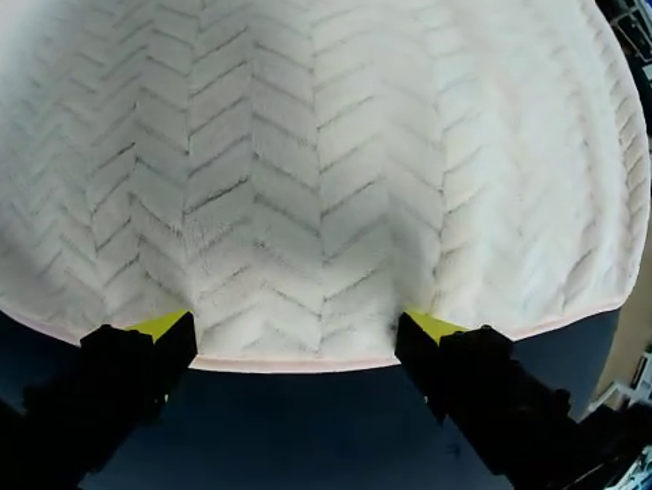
What's the camera depth reading for the point at [82, 182]?
3.8 inches.
Estimate the camera's range to the point at [418, 56].
4.2 inches.
The towel at [294, 128] — depth?
4.1 inches.
If I'm looking through this camera, how far away is the point at [300, 174]?
4.1 inches.
how far away is the towel at [294, 128] from the point at [300, 174]
0.7 inches.
Is distance camera to the point at [252, 149] smaller than 2.6 inches?
No.
Please tell me the depth of the point at [71, 231] as seen from the camera.
3.9 inches.
